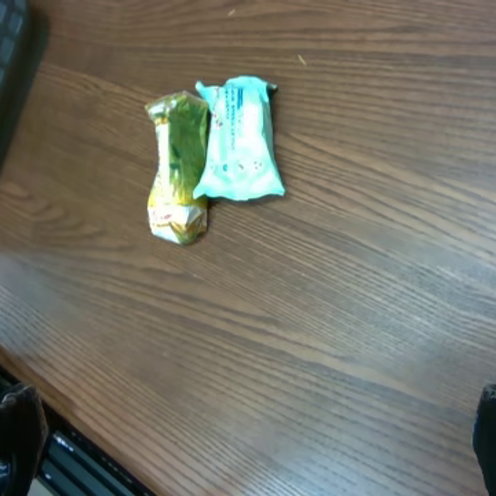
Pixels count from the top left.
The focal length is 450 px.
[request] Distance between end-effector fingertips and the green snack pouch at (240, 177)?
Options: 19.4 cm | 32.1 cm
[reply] 32.1 cm
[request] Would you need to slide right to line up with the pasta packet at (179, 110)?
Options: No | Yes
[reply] No
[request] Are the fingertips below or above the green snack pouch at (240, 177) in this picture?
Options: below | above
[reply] below
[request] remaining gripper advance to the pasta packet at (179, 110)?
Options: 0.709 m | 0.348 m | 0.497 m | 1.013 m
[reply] 0.348 m
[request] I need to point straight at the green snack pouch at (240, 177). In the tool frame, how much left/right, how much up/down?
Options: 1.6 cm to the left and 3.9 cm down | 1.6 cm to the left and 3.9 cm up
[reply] 1.6 cm to the left and 3.9 cm down
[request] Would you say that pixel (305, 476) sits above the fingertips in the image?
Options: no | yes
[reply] no
